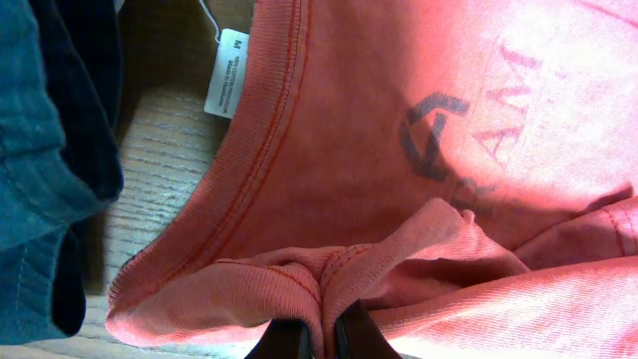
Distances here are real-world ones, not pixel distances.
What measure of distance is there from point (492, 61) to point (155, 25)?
13.5cm

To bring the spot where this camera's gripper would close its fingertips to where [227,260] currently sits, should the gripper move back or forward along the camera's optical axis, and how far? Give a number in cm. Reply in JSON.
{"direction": "forward", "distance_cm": 3.0}

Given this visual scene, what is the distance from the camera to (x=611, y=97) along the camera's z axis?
148mm

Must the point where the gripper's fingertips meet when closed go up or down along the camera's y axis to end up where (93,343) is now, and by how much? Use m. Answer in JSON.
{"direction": "down", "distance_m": 0.034}

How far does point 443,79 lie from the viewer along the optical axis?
0.14 meters

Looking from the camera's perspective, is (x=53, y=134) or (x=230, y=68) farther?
(x=230, y=68)

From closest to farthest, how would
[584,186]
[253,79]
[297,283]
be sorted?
[297,283]
[253,79]
[584,186]

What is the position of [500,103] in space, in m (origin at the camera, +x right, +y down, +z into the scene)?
(0.079, -0.034, 0.141)

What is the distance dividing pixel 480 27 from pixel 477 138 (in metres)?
0.05

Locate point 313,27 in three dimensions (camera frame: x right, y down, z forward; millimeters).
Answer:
(-3, -58, 122)

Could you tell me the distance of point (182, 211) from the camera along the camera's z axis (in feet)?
0.41

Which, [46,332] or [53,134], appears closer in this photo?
[53,134]

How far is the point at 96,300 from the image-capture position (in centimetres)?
13.0

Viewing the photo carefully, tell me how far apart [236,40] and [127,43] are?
1.52 inches

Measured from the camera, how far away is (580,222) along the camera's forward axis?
0.15m

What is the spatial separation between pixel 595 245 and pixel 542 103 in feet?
0.24

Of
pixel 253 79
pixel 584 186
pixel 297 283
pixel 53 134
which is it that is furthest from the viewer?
pixel 584 186

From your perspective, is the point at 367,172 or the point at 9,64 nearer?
the point at 9,64

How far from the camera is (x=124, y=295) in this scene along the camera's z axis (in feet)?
0.40

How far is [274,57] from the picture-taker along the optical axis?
0.398ft

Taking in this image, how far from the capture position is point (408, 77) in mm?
132

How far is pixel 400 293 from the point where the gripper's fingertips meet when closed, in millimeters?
60

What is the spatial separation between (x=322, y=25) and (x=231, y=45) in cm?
3.5

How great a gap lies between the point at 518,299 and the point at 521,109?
8.2 centimetres

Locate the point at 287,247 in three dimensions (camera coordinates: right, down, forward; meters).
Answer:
(-0.014, 0.028, 0.133)

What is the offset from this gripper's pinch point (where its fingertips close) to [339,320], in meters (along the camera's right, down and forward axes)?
(0.005, -0.004, -0.027)

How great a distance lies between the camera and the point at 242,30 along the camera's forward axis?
0.12 meters
